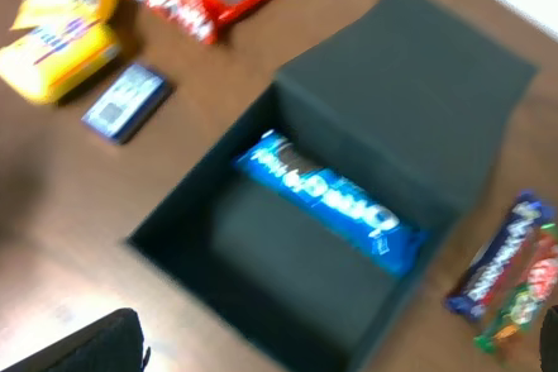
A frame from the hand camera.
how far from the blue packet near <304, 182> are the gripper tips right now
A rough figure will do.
11 in
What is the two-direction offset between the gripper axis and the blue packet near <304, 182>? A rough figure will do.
1 in left; 3 in down
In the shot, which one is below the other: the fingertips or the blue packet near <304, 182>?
the fingertips
